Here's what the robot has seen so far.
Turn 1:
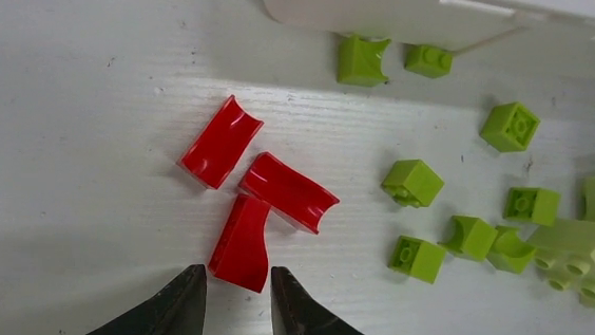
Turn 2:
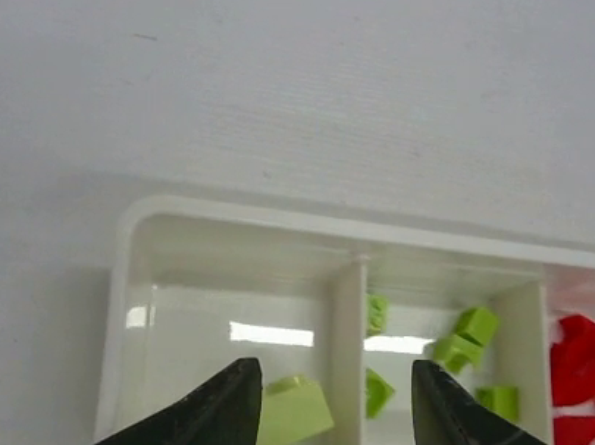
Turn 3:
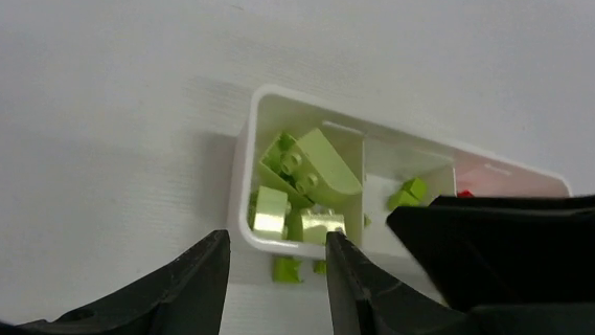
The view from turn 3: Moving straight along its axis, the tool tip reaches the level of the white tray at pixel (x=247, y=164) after 7.2 centimetres.
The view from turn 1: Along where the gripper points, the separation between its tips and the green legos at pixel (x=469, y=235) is 2.7 centimetres.
